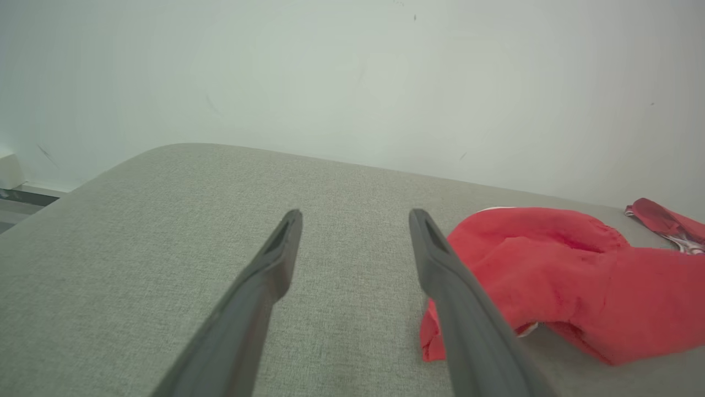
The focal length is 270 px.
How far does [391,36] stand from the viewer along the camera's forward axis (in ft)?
1.679

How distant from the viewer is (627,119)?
1.883 feet

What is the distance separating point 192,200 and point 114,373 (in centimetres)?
18.4

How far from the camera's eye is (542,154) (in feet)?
2.029

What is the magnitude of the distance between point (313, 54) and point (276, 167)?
28.3 cm

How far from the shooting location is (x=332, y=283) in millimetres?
226

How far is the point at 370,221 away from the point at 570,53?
0.575 meters

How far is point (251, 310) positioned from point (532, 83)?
2.259ft

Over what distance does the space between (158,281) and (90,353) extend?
60mm

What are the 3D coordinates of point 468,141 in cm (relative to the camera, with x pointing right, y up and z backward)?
(26.4, 15.4, -60.8)

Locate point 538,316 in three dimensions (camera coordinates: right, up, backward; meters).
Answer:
(0.126, -0.074, -0.177)

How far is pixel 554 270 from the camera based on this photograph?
18.2 centimetres

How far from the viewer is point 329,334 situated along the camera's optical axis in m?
0.191

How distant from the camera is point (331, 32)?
20.08 inches

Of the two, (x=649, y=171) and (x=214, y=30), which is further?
(x=649, y=171)

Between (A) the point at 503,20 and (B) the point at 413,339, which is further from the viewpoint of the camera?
(A) the point at 503,20

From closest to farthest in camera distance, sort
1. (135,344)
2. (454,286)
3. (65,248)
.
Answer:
(454,286) < (135,344) < (65,248)

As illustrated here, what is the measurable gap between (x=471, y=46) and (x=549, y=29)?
0.154 metres

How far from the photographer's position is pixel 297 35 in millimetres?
512

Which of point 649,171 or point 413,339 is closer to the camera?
point 413,339

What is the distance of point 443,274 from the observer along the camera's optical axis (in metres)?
0.080

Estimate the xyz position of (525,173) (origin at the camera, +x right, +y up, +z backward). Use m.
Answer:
(0.420, 0.085, -0.643)

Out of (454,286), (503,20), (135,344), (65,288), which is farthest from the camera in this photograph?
(503,20)
